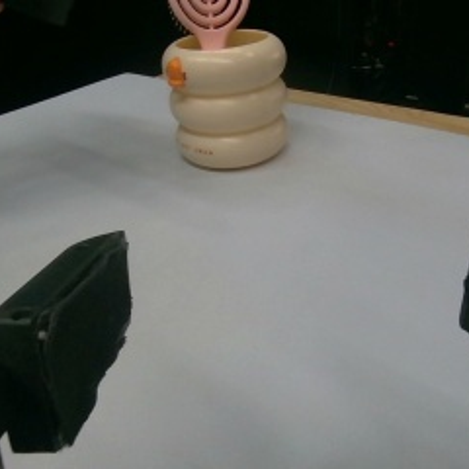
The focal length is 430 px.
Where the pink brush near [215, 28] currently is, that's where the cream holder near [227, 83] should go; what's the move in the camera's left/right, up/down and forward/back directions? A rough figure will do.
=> 0.01 m to the left / 0.05 m up / 0.02 m forward
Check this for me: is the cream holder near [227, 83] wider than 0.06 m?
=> yes
